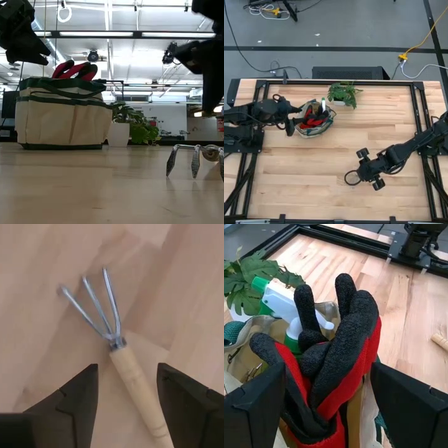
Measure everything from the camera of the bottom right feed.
Prompt: Lateral offset direction of the spray bottle located at (x=288, y=302) relative to the TCP: left or right?
Response: left

Prompt: The gloves located at (x=328, y=358) — how far ahead of the fingertips along the approach axis (mm)? A rough figure will do. Just the number.
Response: 46

Prompt: How far forward of the tool tip is the spray bottle located at (x=288, y=302), along the tool axis (mm)? A rough figure will do. Just the number.
Response: 106

